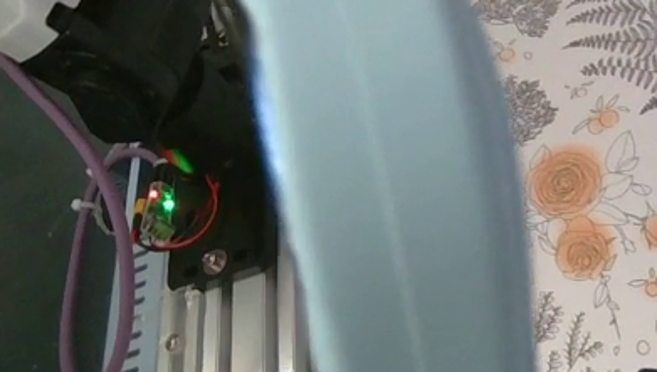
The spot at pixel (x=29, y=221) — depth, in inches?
22.1
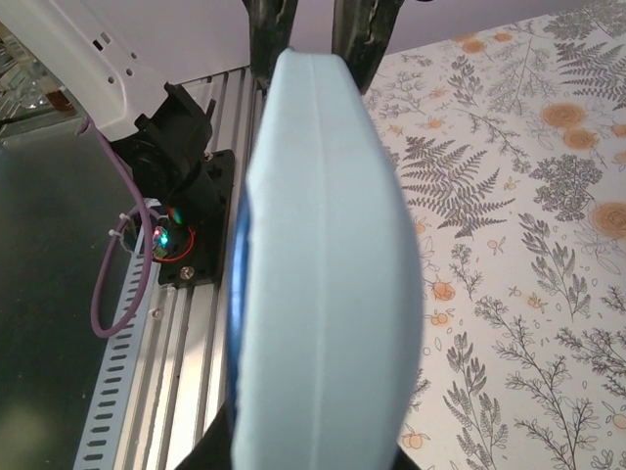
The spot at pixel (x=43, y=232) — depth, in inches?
21.5
